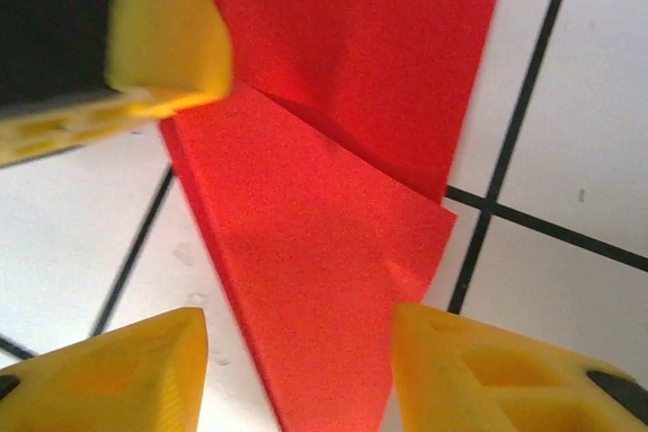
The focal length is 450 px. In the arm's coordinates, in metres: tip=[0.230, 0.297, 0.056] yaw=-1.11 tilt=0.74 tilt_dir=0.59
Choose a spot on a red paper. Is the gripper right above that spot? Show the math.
Red paper: pixel (321, 218)
Going straight down, the gripper lands at: (313, 317)
Gap right in the picture ≈ 0.004 m
Gap up in the picture ≈ 0.030 m
Picture right, in the arm's axes = (cos(yaw), sin(yaw)) = (cos(-1.11), sin(-1.11)) = (0.445, -0.896)
Picture up, in the arm's axes = (-sin(yaw), cos(yaw)) = (0.896, 0.445)
Move = gap right × picture right + gap up × picture up = 0.004 × (0.445, -0.896) + 0.030 × (0.896, 0.445) = (0.029, 0.010) m
Target = tip + move = (0.230, 0.297) + (0.029, 0.010) = (0.259, 0.307) m
Length of the move = √(0.029² + 0.010²) = 0.031 m
Lined up (within 0.02 m)? 0.031 ≥ 0.02, so no
